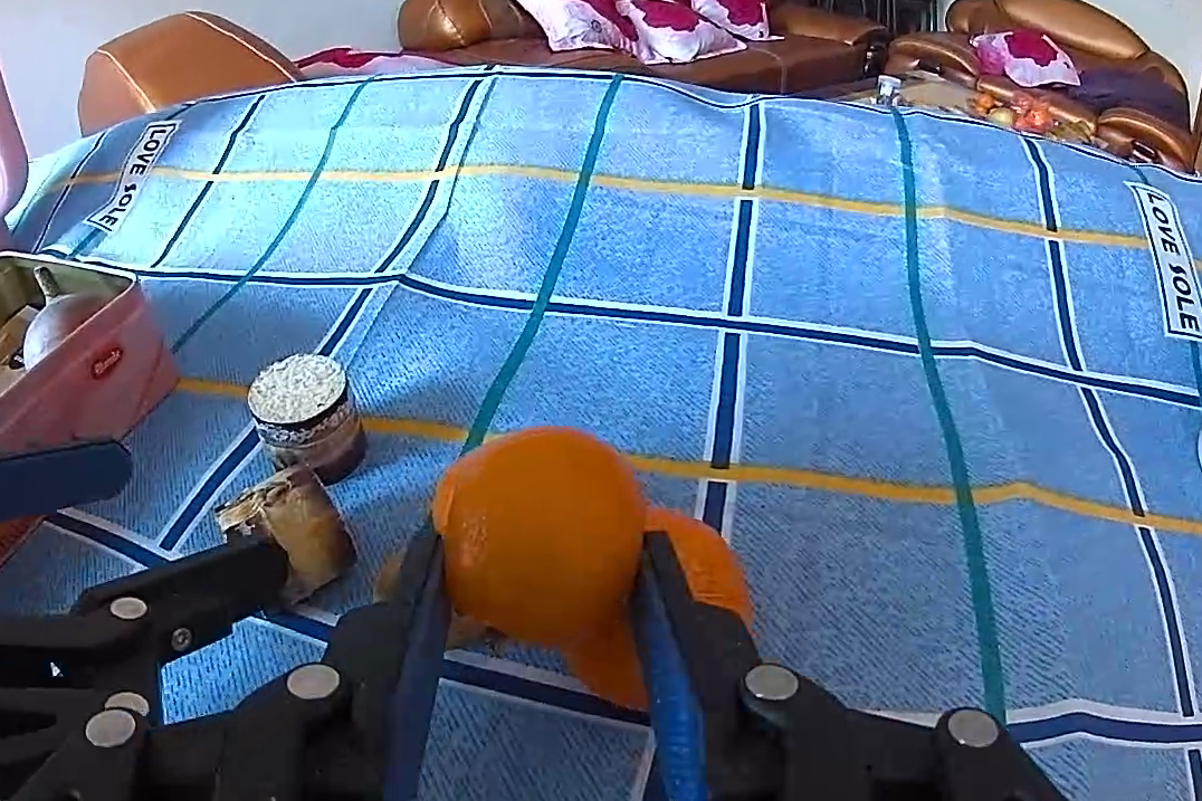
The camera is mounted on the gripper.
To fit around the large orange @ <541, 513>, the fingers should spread three centimetres.
